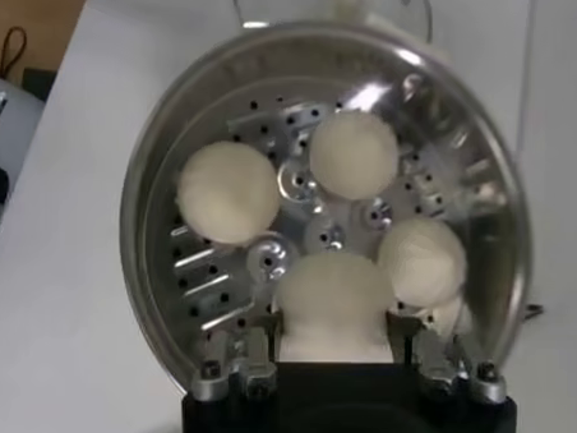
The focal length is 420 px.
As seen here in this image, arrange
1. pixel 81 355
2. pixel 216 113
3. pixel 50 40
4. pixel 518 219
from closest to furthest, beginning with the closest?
1. pixel 518 219
2. pixel 216 113
3. pixel 81 355
4. pixel 50 40

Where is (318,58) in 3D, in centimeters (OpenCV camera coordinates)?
(2.5, -12.8, 33.9)

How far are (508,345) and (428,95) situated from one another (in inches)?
8.13

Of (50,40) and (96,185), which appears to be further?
(50,40)

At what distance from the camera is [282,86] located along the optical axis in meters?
0.367

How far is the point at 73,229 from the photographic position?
44.5 cm

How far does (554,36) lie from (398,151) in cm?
46.8

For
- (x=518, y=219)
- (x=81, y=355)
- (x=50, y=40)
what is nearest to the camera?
(x=518, y=219)

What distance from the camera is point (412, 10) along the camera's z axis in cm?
58.3

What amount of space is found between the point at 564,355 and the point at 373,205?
1.300ft

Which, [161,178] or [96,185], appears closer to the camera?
[161,178]

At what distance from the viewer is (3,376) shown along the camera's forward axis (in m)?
0.407

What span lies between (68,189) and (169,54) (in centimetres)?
19.2

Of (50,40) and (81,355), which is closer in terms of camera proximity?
(81,355)

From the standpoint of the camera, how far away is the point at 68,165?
456 millimetres

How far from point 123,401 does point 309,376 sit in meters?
0.341

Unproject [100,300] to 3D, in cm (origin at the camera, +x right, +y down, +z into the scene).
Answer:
(-19.2, 8.6, 43.7)

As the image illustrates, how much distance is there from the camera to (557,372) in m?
0.529

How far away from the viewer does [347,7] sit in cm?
53.6

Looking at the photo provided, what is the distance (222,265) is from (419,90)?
21.6 centimetres

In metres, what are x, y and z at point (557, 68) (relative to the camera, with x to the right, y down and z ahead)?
(0.422, -0.233, 0.631)

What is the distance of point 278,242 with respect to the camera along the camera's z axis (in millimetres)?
340

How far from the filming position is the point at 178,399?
1.427 ft
